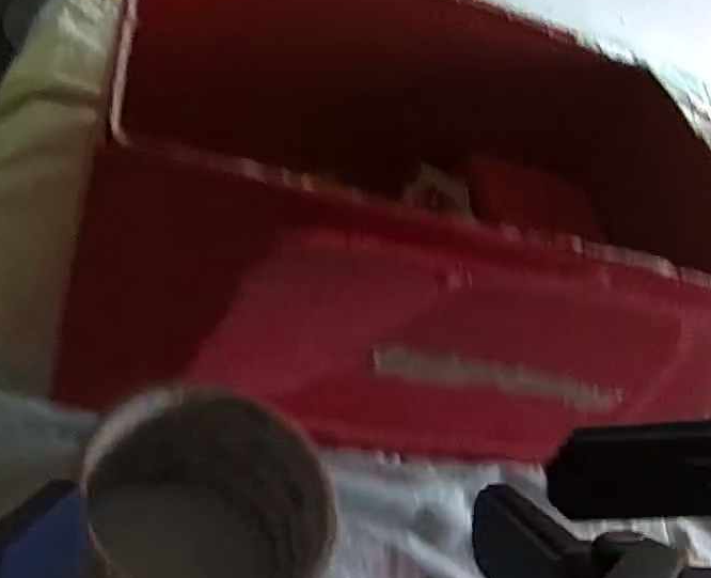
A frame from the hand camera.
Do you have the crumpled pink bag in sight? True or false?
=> false
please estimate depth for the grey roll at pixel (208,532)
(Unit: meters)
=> approximately 0.275 meters
